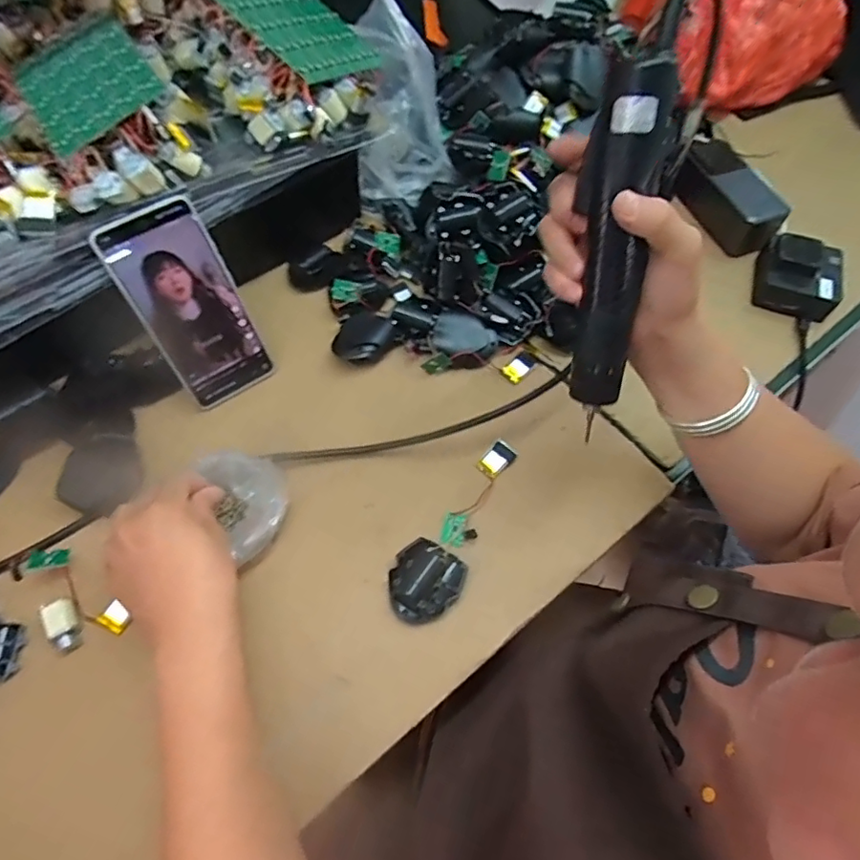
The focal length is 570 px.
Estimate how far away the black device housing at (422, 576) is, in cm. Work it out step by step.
Opposite edges: (421, 537), (421, 625)
Physical span parallel to the image plane ≈ 6.6 cm
Span in the image = 625 − 537 = 88 px
Depth = focal length × physical span ÷ span in the image = 570 × 6.6 ÷ 88 = 42.8 cm
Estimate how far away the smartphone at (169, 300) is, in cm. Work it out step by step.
Opposite edges: (134, 212), (239, 392)
Physical span parallel to the image plane ≈ 17.3 cm
Span in the image = √((239 − 134)² + (392 − 212)²) = 208 px
Depth = focal length × physical span ÷ span in the image = 570 × 17.3 ÷ 208 = 47.4 cm
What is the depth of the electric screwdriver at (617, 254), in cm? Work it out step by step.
Opposite edges: (664, 49), (589, 417)
Physical span parallel to the image plane ≈ 22.5 cm
Span in the image = √((664 − 589)² + (417 − 49)²) = 376 px
Depth = focal length × physical span ÷ span in the image = 570 × 22.5 ÷ 376 = 34.1 cm
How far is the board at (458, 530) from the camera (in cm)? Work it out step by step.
Opposite edges: (439, 535), (477, 535)
Physical span parallel to the image plane ≈ 3.1 cm
Span in the image = 477 − 439 = 38 px
Depth = focal length × physical span ÷ span in the image = 570 × 3.1 ÷ 38 = 46.5 cm
